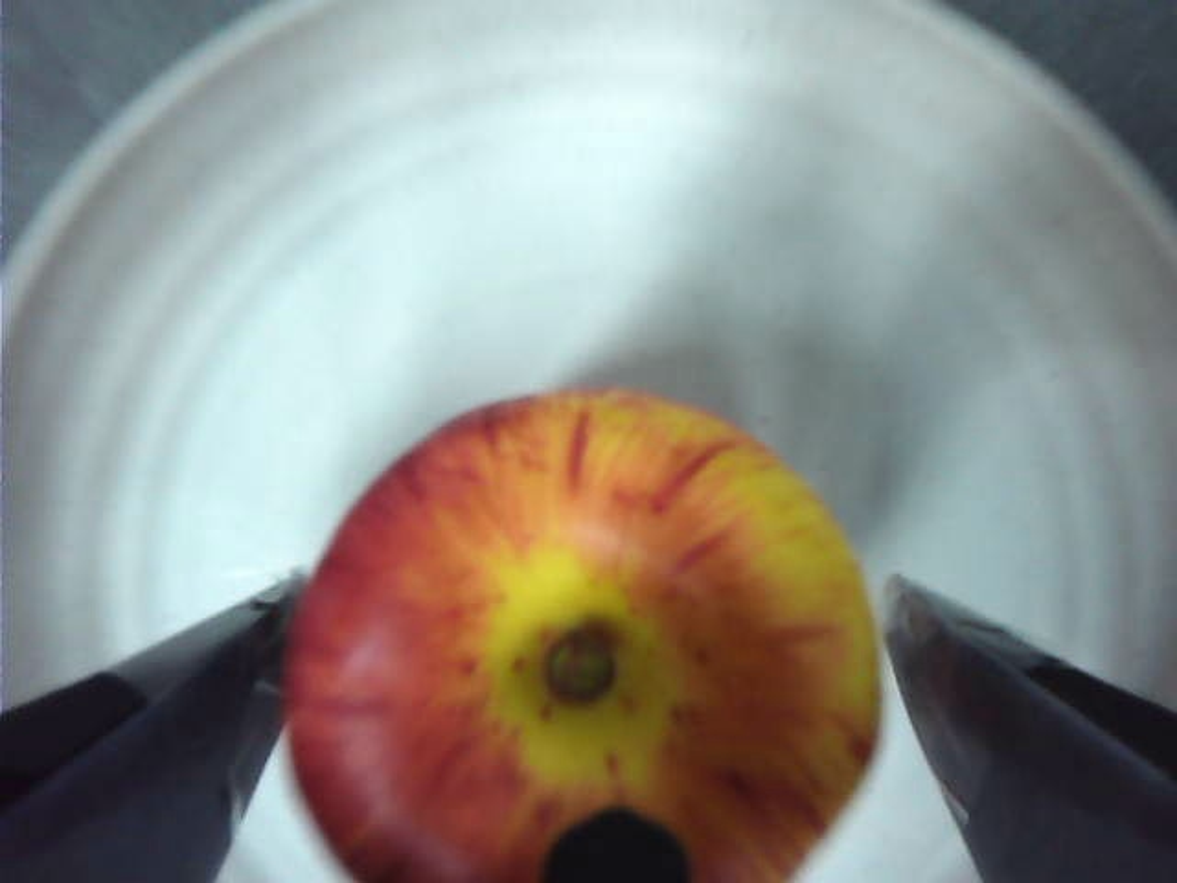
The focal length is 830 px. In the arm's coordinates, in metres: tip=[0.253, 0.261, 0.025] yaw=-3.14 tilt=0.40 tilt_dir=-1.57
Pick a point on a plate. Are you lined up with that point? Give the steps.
Plate: at (828, 225)
Spot straight below the gripper: (602, 599)
Offset right in the image: about 0.037 m
Offset up in the image: about 0.062 m
Image right, in the arm's axes = (cos(yaw), sin(yaw)) = (cos(-3.14), sin(-3.14)) = (-1.000, -0.002)
Image up, in the arm's axes = (-sin(yaw), cos(yaw)) = (0.002, -1.000)
Move = offset right * image right + offset up * image up = 0.037 * (-1.000, -0.002) + 0.062 * (0.002, -1.000) = (-0.037, -0.062) m
New position = tip + move = (0.253, 0.261) + (-0.037, -0.062) = (0.216, 0.199) m
Distance to move = sqrt((-0.037)^2 + (-0.062)^2) = 0.072 m
Lined up (within 0.02 m)? 0.072 >= 0.02, so no
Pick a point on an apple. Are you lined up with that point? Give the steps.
Apple: at (591, 607)
Spot straight below the gripper: (602, 599)
Offset right in the image: about -0.002 m
Offset up in the image: about 0.007 m
Image right, in the arm's axes = (cos(yaw), sin(yaw)) = (cos(-3.14), sin(-3.14)) = (-1.000, -0.002)
Image up, in the arm's axes = (-sin(yaw), cos(yaw)) = (0.002, -1.000)
Move = offset right * image right + offset up * image up = -0.002 * (-1.000, -0.002) + 0.007 * (0.002, -1.000) = (0.002, -0.007) m
New position = tip + move = (0.253, 0.261) + (0.002, -0.007) = (0.255, 0.254) m
Distance to move = sqrt(0.002^2 + (-0.007)^2) = 0.007 m
Lined up (within 0.02 m)? 0.007 < 0.02, so yes
